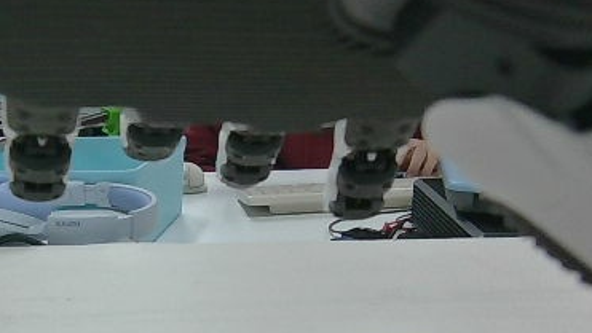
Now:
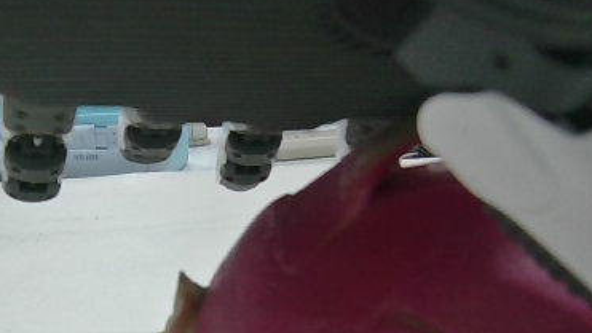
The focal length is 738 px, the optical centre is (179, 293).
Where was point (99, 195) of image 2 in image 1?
[77, 269]
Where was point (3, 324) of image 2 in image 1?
out of view
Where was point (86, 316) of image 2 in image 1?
out of view
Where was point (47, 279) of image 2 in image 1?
out of view
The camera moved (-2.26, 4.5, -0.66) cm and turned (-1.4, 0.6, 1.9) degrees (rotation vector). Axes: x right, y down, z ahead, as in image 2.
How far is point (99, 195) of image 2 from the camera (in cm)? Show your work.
In image 1: (77, 269)
Lens distortion: small
Corrected for the turn = (77, 269) rotated by (1.4, -0.6, -1.9) degrees = (68, 254)
Disparity in y = 254 - 195 = 59 px
Pixels from centre = 254 - 293 = -39 px
Depth = (focal length · move down - pixels from centre · move ahead) / disparity = (738 · 4.5 - (-39) · (-0.66)) / 59 = (3321 - 25.74) / 59 = 3295.26 / 59 = 55.9 cm
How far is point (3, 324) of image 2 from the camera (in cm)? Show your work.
In image 1: out of view, so can't triangulate
Estimated depth ≈ 34.6 cm
